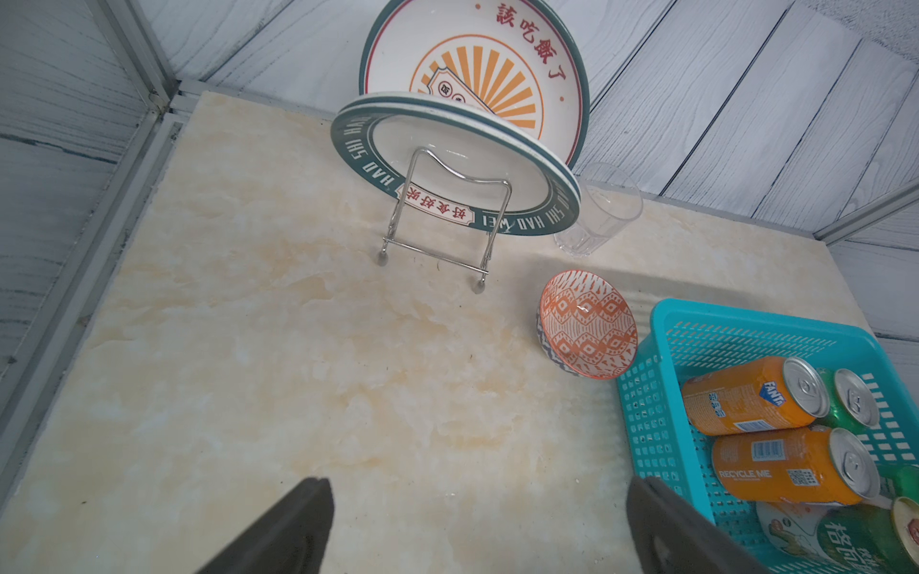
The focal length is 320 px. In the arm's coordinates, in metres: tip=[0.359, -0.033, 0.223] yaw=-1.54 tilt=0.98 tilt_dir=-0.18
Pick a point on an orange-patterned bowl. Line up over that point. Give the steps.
Orange-patterned bowl: pixel (585, 321)
Going straight down, the gripper lands at: (395, 482)
Offset right in the picture ≈ 0.204 m
Offset up in the picture ≈ 0.157 m
Picture right, in the arm's axes = (cos(yaw), sin(yaw)) = (cos(-1.54), sin(-1.54)) = (0.031, -1.000)
Picture up, in the arm's axes = (-sin(yaw), cos(yaw)) = (1.000, 0.031)
Move = offset right · picture right + offset up · picture up = 0.204 · (0.031, -1.000) + 0.157 · (1.000, 0.031) = (0.163, -0.199) m
Target = tip + move = (0.359, -0.033) + (0.163, -0.199) = (0.522, -0.232) m
Length of the move = √(0.163² + (-0.199)²) = 0.257 m
Lined up before moving (within 0.02 m)? 0.257 ≥ 0.02, so no
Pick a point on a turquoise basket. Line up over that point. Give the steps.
Turquoise basket: pixel (703, 337)
Going straight down, the gripper lands at: (395, 482)
Offset right in the picture ≈ 0.312 m
Offset up in the picture ≈ 0.131 m
Picture right, in the arm's axes = (cos(yaw), sin(yaw)) = (cos(-1.54), sin(-1.54)) = (0.031, -1.000)
Picture up, in the arm's axes = (-sin(yaw), cos(yaw)) = (1.000, 0.031)
Move = offset right · picture right + offset up · picture up = 0.312 · (0.031, -1.000) + 0.131 · (1.000, 0.031) = (0.141, -0.308) m
Target = tip + move = (0.359, -0.033) + (0.141, -0.308) = (0.500, -0.341) m
Length of the move = √(0.141² + (-0.308)²) = 0.339 m
Lined up before moving (within 0.02 m)? 0.339 ≥ 0.02, so no
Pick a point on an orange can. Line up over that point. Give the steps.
Orange can: pixel (770, 393)
Going straight down, the gripper lands at: (395, 482)
Offset right in the picture ≈ 0.327 m
Offset up in the picture ≈ 0.069 m
Picture right, in the arm's axes = (cos(yaw), sin(yaw)) = (cos(-1.54), sin(-1.54)) = (0.031, -1.000)
Picture up, in the arm's axes = (-sin(yaw), cos(yaw)) = (1.000, 0.031)
Move = offset right · picture right + offset up · picture up = 0.327 · (0.031, -1.000) + 0.069 · (1.000, 0.031) = (0.079, -0.325) m
Target = tip + move = (0.359, -0.033) + (0.079, -0.325) = (0.438, -0.358) m
Length of the move = √(0.079² + (-0.325)²) = 0.334 m
Lined up before moving (within 0.02 m)? 0.334 ≥ 0.02, so no
